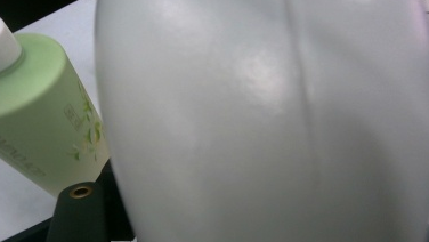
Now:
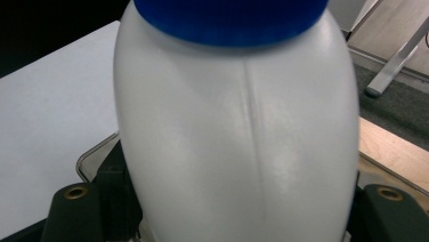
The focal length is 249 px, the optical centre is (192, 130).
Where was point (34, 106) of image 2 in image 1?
[60, 37]
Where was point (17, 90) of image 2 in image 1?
[46, 29]
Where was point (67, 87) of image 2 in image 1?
[81, 25]
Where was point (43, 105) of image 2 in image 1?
[67, 36]
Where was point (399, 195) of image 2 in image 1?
on the gripper
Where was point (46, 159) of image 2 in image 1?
[75, 62]
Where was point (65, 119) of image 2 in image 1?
[83, 42]
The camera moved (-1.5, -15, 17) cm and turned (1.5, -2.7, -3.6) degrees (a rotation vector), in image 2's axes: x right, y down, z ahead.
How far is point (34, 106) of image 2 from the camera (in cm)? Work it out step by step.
In image 1: (60, 37)
Lens distortion: small
Without the rotation = (60, 37) rotated by (-1.5, 2.7, 3.6) degrees = (81, 39)
Disparity in y = 39 - 106 = -67 px
Pixels from centre = 39 - 130 = -91 px
Depth = (focal length * move down - pixels from centre * move ahead) / disparity = (249 * (-15) - (-91) * 17) / (-67) = (-3735 - (-1547)) / (-67) = -2188 / (-67) = 32.7 cm
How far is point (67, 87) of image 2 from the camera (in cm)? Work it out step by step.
In image 1: (81, 25)
Lens distortion: small
Without the rotation = (81, 25) rotated by (-1.5, 2.7, 3.6) degrees = (102, 28)
Disparity in y = 28 - 87 = -59 px
Pixels from centre = 28 - 130 = -102 px
Depth = (focal length * move down - pixels from centre * move ahead) / disparity = (249 * (-15) - (-102) * 17) / (-59) = (-3735 - (-1734)) / (-59) = -2001 / (-59) = 33.9 cm
